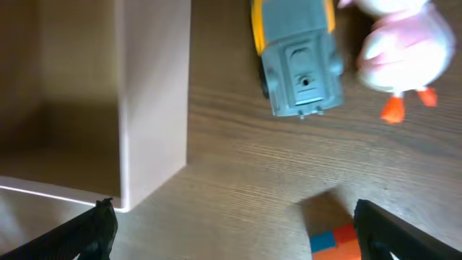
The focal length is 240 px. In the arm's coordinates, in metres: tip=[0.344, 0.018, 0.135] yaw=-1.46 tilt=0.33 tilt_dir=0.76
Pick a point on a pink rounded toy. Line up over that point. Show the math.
Pink rounded toy: at (408, 49)
Going straight down, the gripper lands at: (259, 140)
Offset right in the picture ≈ 0.102 m
Offset up in the picture ≈ 0.076 m
Picture right, in the arm's axes = (cos(yaw), sin(yaw)) = (cos(-1.46), sin(-1.46)) = (0.111, -0.994)
Picture up, in the arm's axes = (-sin(yaw), cos(yaw)) = (0.994, 0.111)
Move = offset right × picture right + offset up × picture up = 0.102 × (0.111, -0.994) + 0.076 × (0.994, 0.111) = (0.087, -0.093) m
Goal = tip + move = (0.344, 0.018) + (0.087, -0.093) = (0.431, -0.075) m
Distance to move = √(0.087² + (-0.093)²) = 0.127 m
Lined up before moving (within 0.02 m)? 0.127 ≥ 0.02, so no
